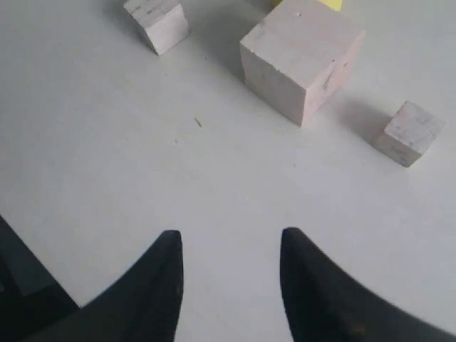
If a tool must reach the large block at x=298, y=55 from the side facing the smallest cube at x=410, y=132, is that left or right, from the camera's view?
right

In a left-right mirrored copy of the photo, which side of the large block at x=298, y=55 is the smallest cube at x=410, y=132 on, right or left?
left

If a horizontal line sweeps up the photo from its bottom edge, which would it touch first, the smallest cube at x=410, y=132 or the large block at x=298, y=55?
the smallest cube

